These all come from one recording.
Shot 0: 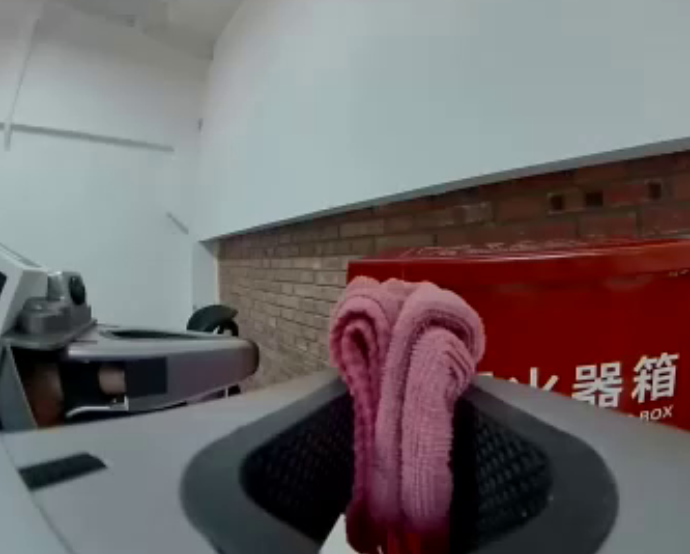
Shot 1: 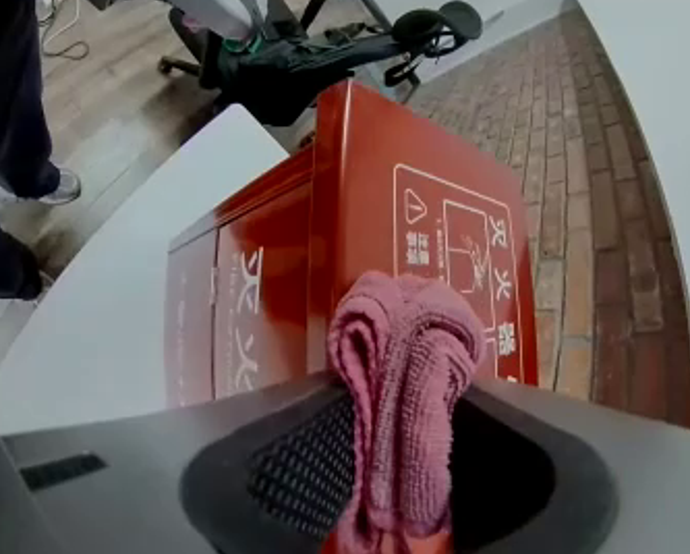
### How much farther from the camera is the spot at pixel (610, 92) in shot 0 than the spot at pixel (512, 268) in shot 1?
9.6cm.

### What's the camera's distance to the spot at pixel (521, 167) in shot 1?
76.6cm.

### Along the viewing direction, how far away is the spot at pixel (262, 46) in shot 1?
99.1cm.

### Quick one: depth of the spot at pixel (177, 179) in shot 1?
56.1cm.

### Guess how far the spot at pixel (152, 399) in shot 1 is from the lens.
51.6cm.

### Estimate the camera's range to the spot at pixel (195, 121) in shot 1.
129.9cm.

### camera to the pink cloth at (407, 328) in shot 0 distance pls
9.2cm.

